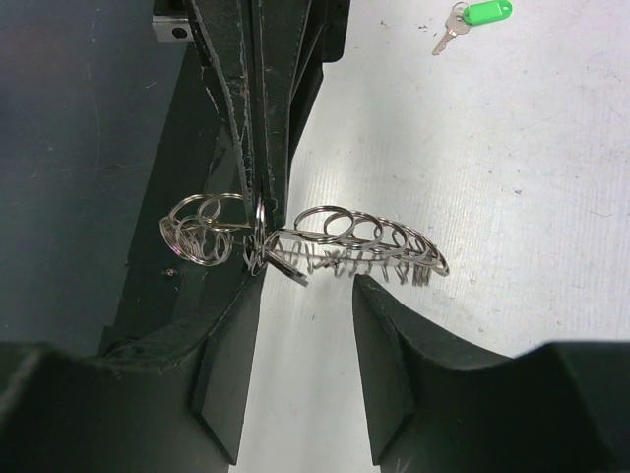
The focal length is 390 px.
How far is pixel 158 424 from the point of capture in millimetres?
56

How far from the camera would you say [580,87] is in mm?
364

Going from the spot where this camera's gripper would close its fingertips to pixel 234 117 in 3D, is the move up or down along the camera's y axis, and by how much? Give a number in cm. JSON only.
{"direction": "up", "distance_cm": 5.4}

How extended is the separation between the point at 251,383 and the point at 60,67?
46.1 centimetres

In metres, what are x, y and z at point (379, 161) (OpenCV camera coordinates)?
(0.067, -0.074, 0.388)

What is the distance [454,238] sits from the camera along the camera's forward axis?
1.182 feet

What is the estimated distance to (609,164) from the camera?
13.64 inches

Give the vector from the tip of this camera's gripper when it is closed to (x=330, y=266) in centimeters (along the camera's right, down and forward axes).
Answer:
(2.0, 1.2, 22.6)

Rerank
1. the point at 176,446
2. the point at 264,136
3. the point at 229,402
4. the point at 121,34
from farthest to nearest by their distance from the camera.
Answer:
the point at 121,34
the point at 264,136
the point at 229,402
the point at 176,446

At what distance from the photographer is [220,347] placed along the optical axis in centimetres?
8.6

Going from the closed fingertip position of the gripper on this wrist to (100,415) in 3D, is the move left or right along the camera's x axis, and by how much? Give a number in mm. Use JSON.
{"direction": "left", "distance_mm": 21}

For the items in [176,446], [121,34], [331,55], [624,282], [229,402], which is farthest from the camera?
[121,34]

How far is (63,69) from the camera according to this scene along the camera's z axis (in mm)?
490

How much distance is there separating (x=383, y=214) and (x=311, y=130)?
11.8 cm

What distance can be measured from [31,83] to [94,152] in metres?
0.149

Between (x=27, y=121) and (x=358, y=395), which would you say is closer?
(x=358, y=395)

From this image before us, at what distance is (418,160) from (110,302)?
1.167 ft

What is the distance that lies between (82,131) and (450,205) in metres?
0.433

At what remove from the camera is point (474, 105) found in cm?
38.0

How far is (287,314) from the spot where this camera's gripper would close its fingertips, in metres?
0.236

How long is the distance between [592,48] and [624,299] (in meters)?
0.238

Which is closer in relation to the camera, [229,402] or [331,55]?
[229,402]

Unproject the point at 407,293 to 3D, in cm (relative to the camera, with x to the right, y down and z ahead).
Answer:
(8.7, 5.4, 35.9)

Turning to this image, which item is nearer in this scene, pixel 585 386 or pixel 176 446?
pixel 585 386

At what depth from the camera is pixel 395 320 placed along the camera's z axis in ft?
0.319

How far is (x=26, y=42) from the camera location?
1.675 ft

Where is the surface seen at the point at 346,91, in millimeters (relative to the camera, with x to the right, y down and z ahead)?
(35, -153, 410)
